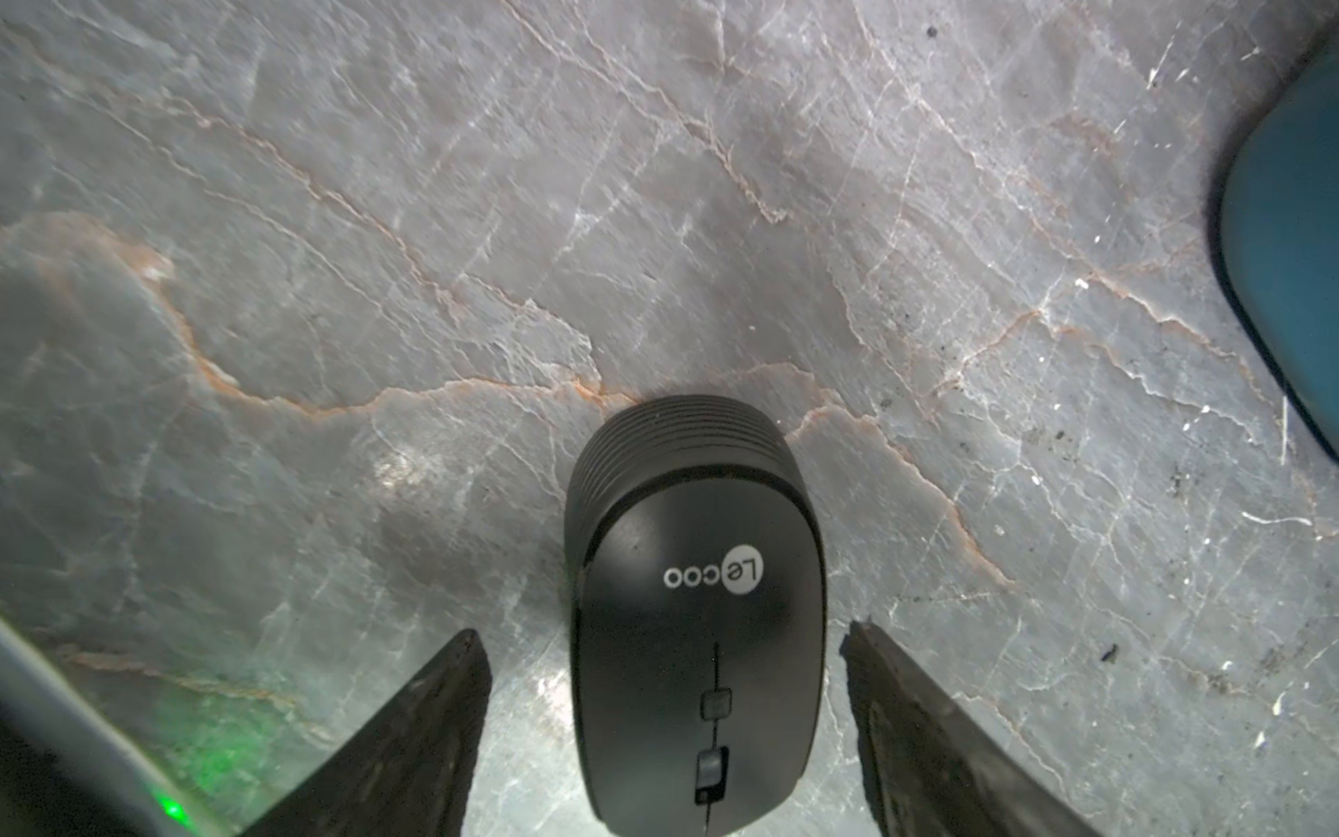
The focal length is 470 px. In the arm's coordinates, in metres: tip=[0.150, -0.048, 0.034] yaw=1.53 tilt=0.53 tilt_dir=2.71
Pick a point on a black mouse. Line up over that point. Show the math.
Black mouse: at (700, 630)
Where the gripper would land: (667, 662)
Offset right in the picture ≈ 0.007 m
Offset up in the picture ≈ 0.006 m
Picture right, in the arm's axes = (cos(yaw), sin(yaw)) = (cos(1.53), sin(1.53)) = (0.041, 0.999)
Picture up, in the arm's axes = (-sin(yaw), cos(yaw)) = (-0.999, 0.041)
Move = offset right × picture right + offset up × picture up = 0.007 × (0.041, 0.999) + 0.006 × (-0.999, 0.041) = (-0.006, 0.007) m
Target = tip + move = (0.150, -0.048) + (-0.006, 0.007) = (0.144, -0.041) m
Distance to move = √((-0.006)² + 0.007²) = 0.009 m
Lined up already (within 0.02 m)? 0.009 < 0.02, so yes
